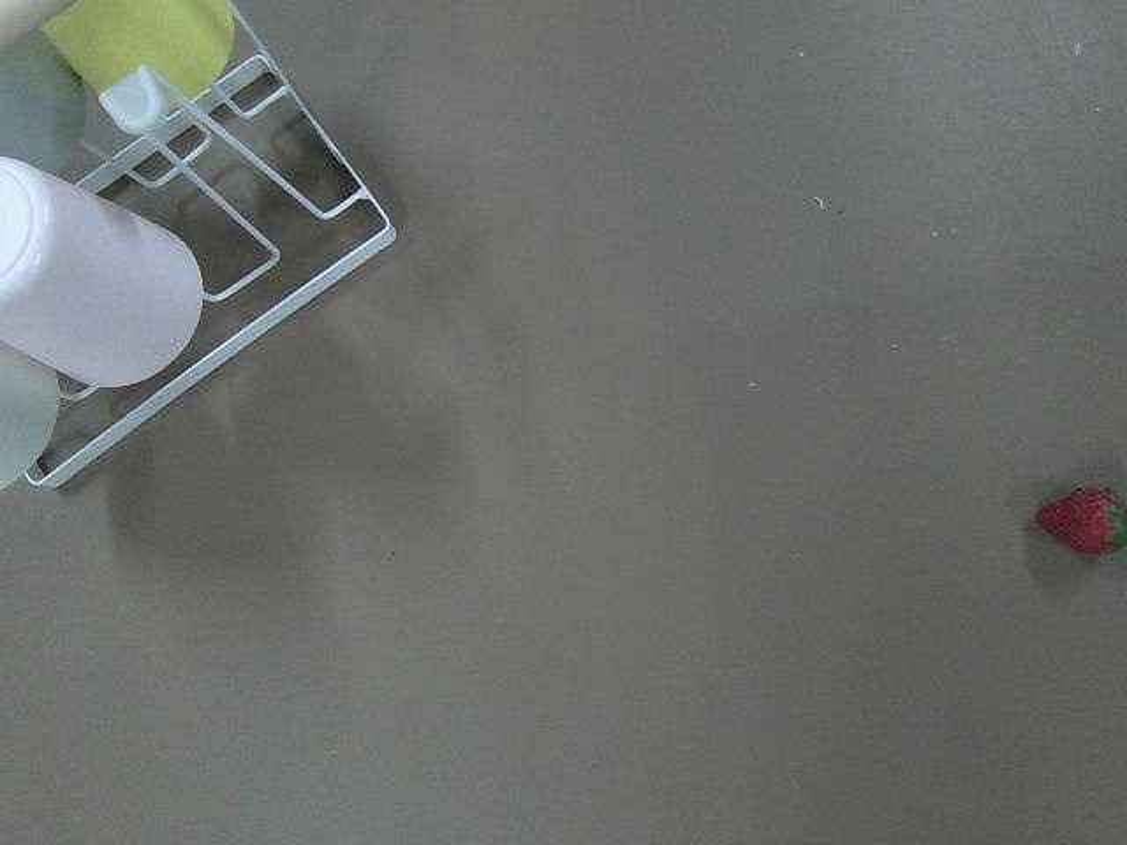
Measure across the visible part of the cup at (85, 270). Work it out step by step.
True size ≈ 6.7 cm
Edges: (43, 361), (116, 204)
Apparent size = √((116 − 43)² + (361 − 204)²) = 173 px
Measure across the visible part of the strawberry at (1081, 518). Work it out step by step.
True size ≈ 2.9 cm
Edges: (1081, 488), (1081, 551)
Apparent size = 551 − 488 = 63 px
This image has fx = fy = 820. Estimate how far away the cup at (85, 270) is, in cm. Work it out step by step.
Depth = focal length × true size / apparent size = 820 × 6.7 / 173 = 31.8 cm
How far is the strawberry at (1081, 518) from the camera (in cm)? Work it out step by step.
Depth = focal length × true size / apparent size = 820 × 2.9 / 63 = 37.7 cm
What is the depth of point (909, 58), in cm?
44.2
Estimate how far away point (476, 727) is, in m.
0.393
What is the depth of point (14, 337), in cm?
29.9
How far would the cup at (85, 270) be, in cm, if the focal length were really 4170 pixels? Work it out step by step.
Depth = focal length × true size / apparent size = 4170 × 6.7 / 173 = 161.5 cm
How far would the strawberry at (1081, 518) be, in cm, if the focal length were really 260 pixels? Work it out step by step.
Depth = focal length × true size / apparent size = 260 × 2.9 / 63 = 12.0 cm
